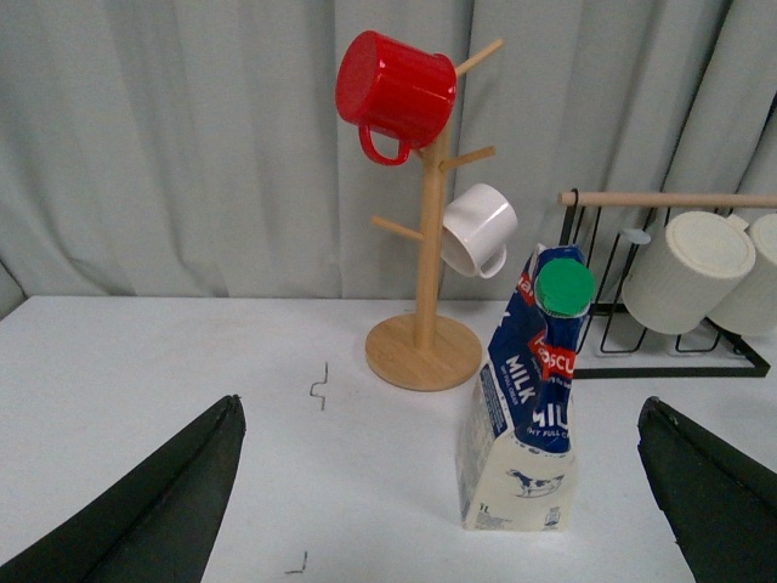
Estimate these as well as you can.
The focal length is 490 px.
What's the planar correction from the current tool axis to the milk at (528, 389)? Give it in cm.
right: 7.4 centimetres, then down: 12.0 centimetres
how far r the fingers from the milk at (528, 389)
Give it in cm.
20.2 centimetres
